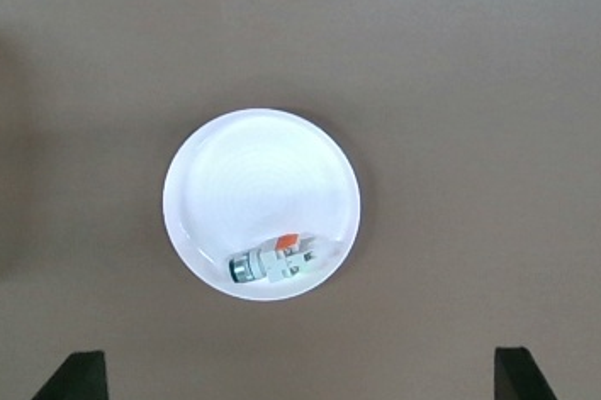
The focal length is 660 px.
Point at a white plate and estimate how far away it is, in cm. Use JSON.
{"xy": [260, 175], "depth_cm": 62.0}
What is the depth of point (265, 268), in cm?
60.0
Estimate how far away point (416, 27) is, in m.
0.601
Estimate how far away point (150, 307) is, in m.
0.648
